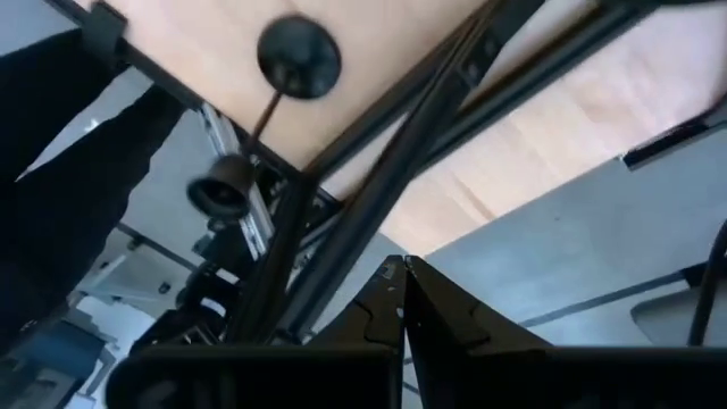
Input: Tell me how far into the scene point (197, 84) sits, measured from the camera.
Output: 13.6 inches
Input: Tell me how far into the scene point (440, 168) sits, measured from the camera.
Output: 14.1 inches
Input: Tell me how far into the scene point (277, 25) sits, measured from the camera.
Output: 11.4 inches
